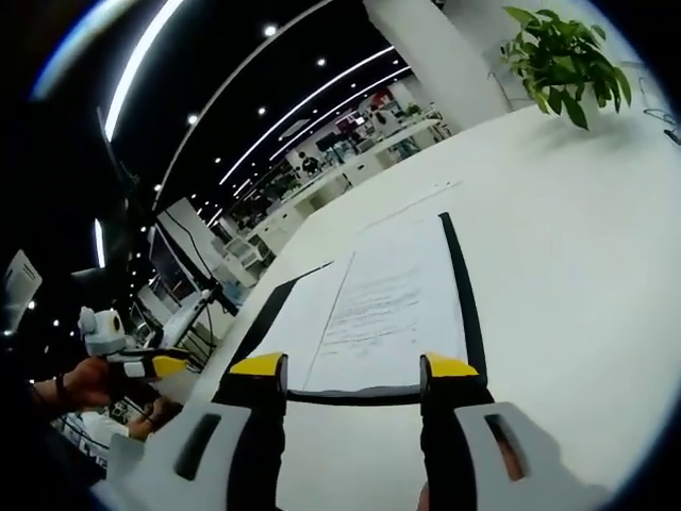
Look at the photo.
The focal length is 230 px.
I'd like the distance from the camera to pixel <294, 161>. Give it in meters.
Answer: approx. 5.469 meters
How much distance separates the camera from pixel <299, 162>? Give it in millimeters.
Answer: approx. 5504 millimeters
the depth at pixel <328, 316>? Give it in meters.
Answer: approx. 0.335 meters
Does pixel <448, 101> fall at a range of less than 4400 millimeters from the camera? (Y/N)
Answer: Y
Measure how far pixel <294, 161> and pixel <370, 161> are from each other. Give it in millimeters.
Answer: approx. 3984 millimeters
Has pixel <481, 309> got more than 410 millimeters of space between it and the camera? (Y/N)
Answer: N
